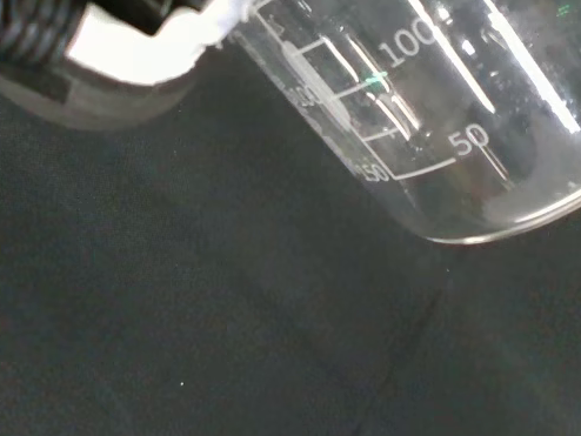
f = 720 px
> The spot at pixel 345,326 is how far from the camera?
Its depth is about 0.302 m.
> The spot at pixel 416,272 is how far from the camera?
Its depth is about 0.321 m.
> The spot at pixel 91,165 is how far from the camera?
Its depth is about 0.243 m.
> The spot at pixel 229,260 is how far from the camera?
Its depth is about 0.272 m.
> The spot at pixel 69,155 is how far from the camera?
Its depth is about 0.239 m.
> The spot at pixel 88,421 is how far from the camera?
Its depth is about 0.248 m.
